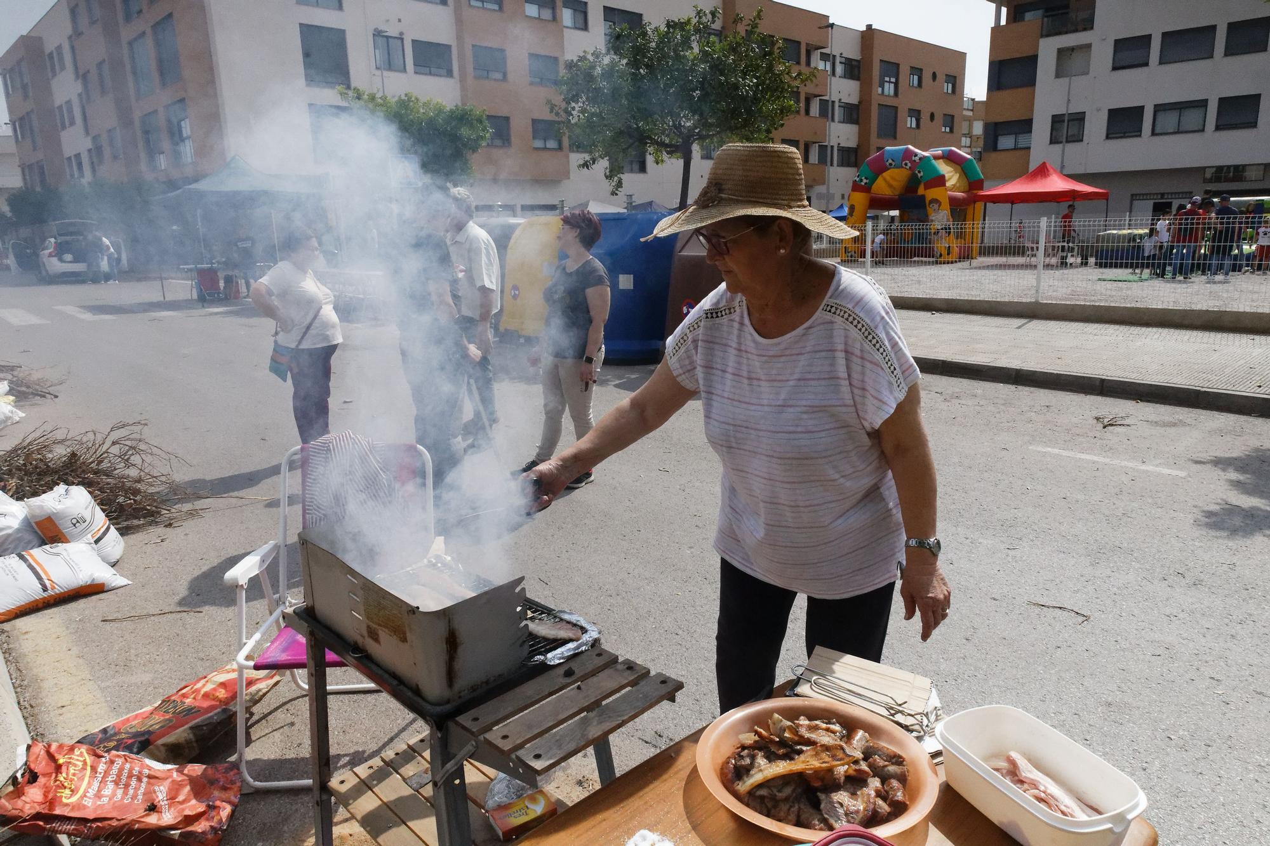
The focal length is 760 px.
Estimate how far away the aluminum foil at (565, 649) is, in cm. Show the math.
Edge pixels: (573, 612), (551, 665)
Actual span: about 13.7 cm
Apparent span = sqrt((573 - 551)^2 + (665 - 612)^2) = 57 px
Distance = focal length * actual span / apparent span = 760 * 13.7 / 57 = 182.7 cm
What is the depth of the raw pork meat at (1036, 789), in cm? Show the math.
Edge pixels: (988, 761), (1098, 814)
Actual span: about 21.6 cm
Apparent span = sqrt((1098 - 988)^2 + (814 - 761)^2) = 122 px
Distance = focal length * actual span / apparent span = 760 * 21.6 / 122 = 134.6 cm
